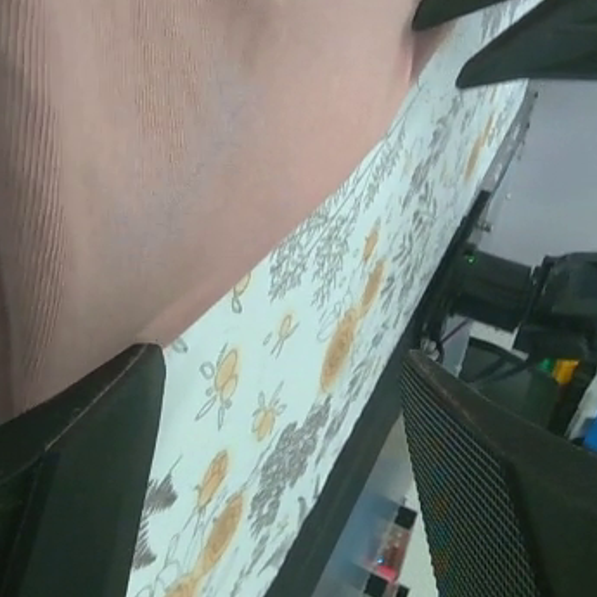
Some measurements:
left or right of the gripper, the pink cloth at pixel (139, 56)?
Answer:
Confirmed: left.
